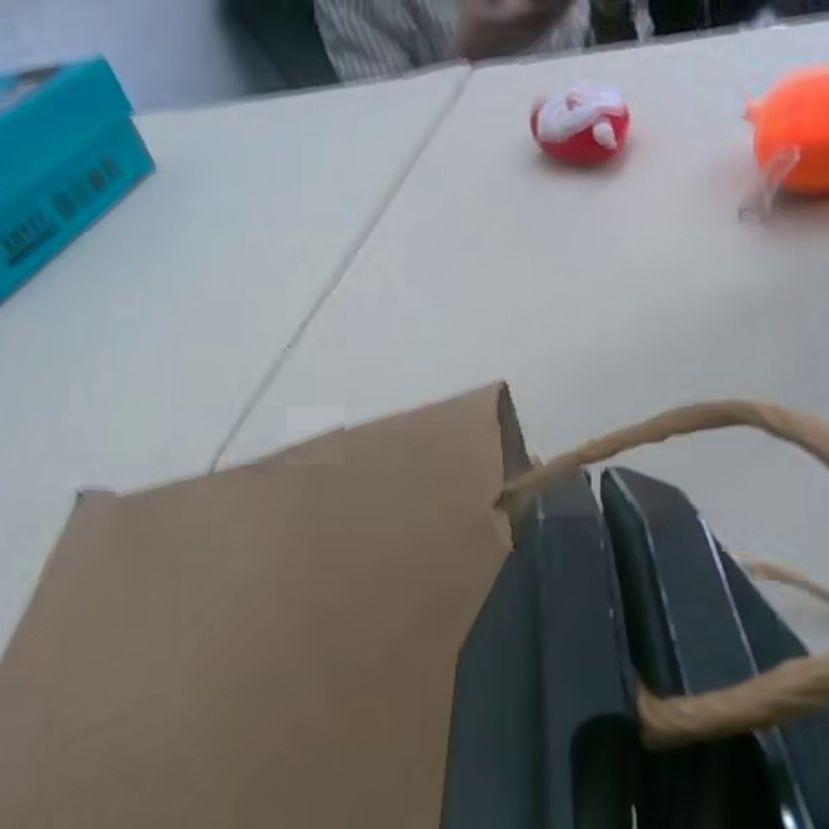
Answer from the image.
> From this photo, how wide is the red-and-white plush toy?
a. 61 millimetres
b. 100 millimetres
a. 61 millimetres
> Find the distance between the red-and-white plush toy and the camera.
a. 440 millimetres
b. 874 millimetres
a. 440 millimetres
